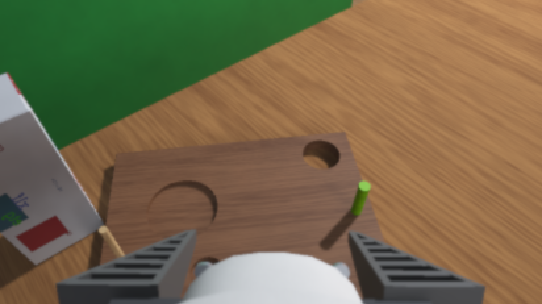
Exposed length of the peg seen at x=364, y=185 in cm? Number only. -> 3
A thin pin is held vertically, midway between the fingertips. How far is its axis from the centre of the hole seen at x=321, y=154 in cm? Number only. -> 14
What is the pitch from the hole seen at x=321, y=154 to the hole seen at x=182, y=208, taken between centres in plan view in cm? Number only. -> 12
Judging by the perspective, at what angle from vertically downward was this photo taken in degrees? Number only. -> 40
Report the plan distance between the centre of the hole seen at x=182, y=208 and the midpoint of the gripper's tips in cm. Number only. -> 10
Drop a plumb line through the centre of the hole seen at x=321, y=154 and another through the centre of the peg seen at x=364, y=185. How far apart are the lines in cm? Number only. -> 6
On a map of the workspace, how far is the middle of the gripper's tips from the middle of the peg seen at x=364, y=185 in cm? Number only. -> 10
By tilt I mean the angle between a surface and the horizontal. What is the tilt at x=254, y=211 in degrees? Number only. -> 0
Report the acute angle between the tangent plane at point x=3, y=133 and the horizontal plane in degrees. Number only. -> 90
